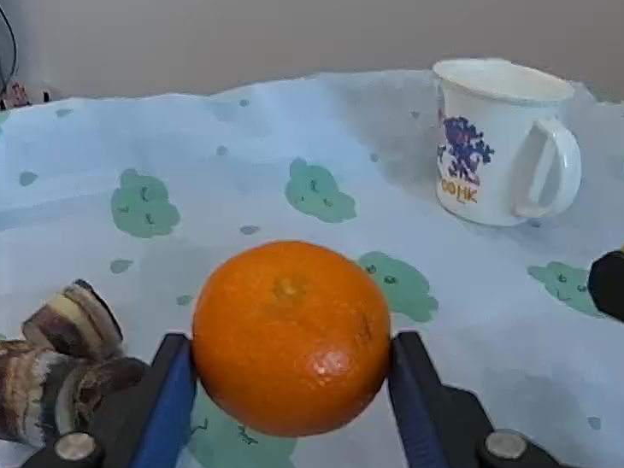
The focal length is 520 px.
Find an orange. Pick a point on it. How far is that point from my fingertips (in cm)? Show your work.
Where the fingertips would meet: pixel (291, 350), depth ≈ 13.1 cm
Orange: pixel (289, 321), depth ≈ 10.4 cm
Forward = object depth - fingertip depth = 10.4 - 13.1 = -2.7 cm
Right of the fingertips ≈ 0.0 cm
Down from the fingertips ≈ -1.3 cm
Straight-line distance = √(forward² + right² + down²) = √((-2.7)² + 0.0² + (-1.3)²) = 3.0 cm
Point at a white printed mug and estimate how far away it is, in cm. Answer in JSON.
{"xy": [508, 148], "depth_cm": 30.3}
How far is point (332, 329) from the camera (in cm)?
10.4
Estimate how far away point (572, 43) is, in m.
1.080
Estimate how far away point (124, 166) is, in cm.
35.4
